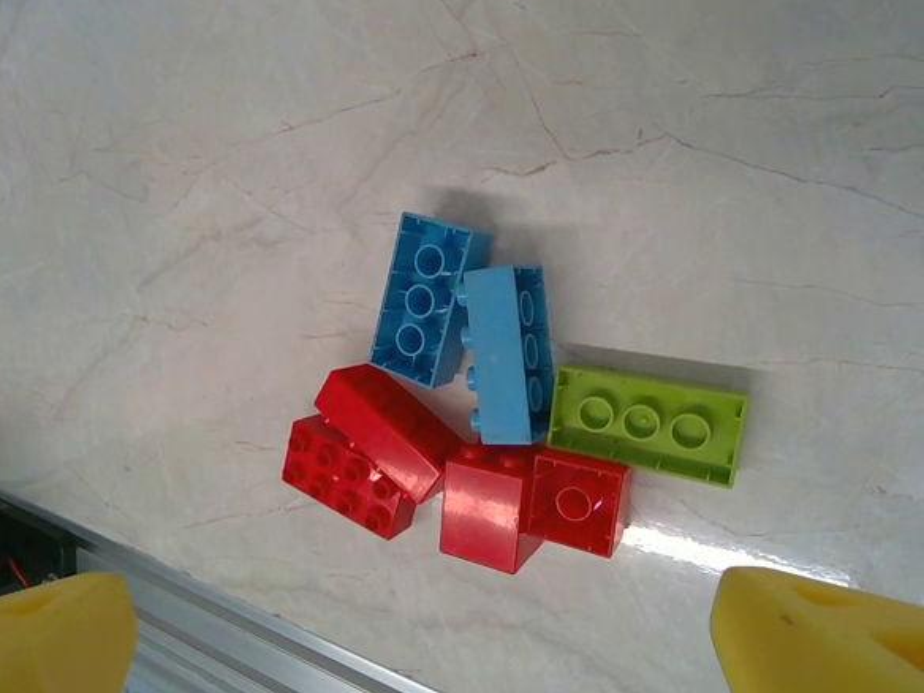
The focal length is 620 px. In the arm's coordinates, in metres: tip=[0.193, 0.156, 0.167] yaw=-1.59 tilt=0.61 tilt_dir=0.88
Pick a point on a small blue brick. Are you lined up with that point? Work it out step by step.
Small blue brick: at (510, 374)
Spot straight below the gripper: (618, 428)
Gap right in the picture: about -0.034 m
Gap up in the picture: about 0.020 m
Picture right, in the arm's axes = (cos(yaw), sin(yaw)) = (cos(-1.59), sin(-1.59)) = (-0.019, -1.000)
Picture up, in the arm's axes = (-sin(yaw), cos(yaw)) = (1.000, -0.019)
Move = gap right * picture right + gap up * picture up = -0.034 * (-0.019, -1.000) + 0.020 * (1.000, -0.019) = (0.021, 0.034) m
New position = tip + move = (0.193, 0.156) + (0.021, 0.034) = (0.214, 0.190) m
Distance to move = sqrt(0.021^2 + 0.034^2) = 0.040 m
Lined up (within 0.02 m)? 0.040 >= 0.02, so no
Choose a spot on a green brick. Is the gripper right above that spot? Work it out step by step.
Green brick: at (658, 424)
Spot straight below the gripper: (618, 428)
Gap right in the picture: about 0.013 m
Gap up in the picture: about 0.002 m
Picture right, in the arm's axes = (cos(yaw), sin(yaw)) = (cos(-1.59), sin(-1.59)) = (-0.019, -1.000)
Picture up, in the arm's axes = (-sin(yaw), cos(yaw)) = (1.000, -0.019)
Move = gap right * picture right + gap up * picture up = 0.013 * (-0.019, -1.000) + 0.002 * (1.000, -0.019) = (0.002, -0.013) m
New position = tip + move = (0.193, 0.156) + (0.002, -0.013) = (0.195, 0.143) m
Distance to move = sqrt(0.002^2 + (-0.013)^2) = 0.013 m
Lined up (within 0.02 m)? 0.013 < 0.02, so yes
